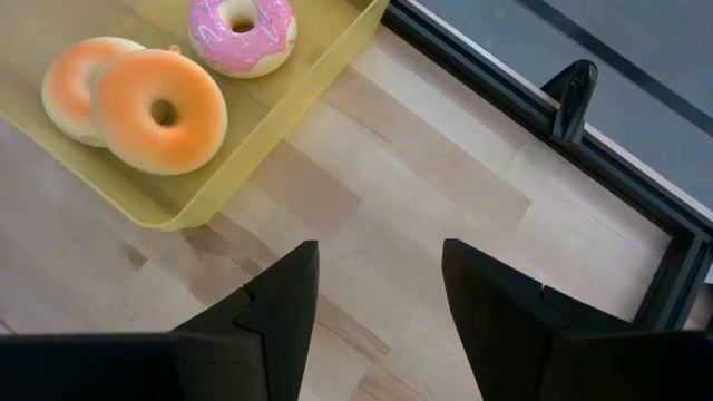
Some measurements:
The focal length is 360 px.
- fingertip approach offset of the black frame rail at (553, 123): 0.210m
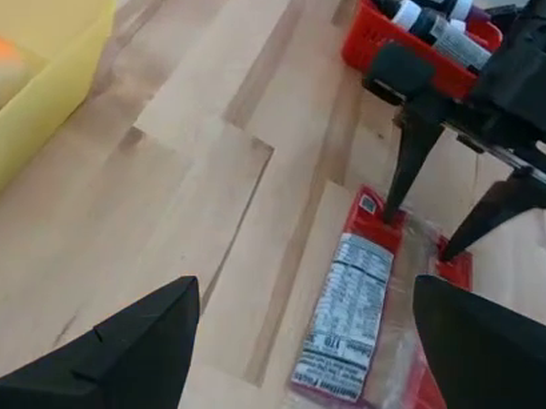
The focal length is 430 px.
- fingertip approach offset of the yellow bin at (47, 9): 0.165m
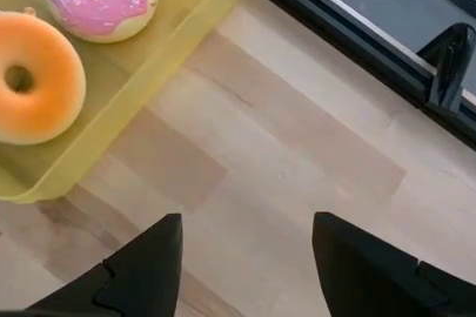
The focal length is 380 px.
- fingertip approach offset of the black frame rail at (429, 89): 0.209m
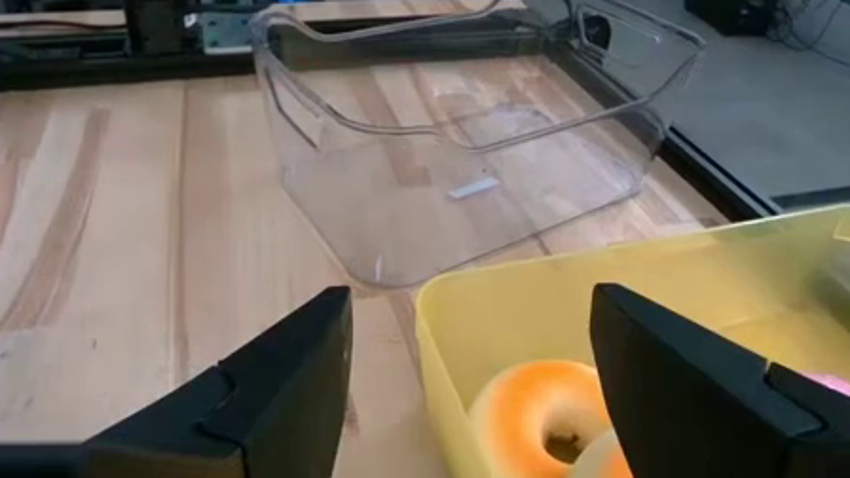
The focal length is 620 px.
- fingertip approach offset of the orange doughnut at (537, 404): 0.113m
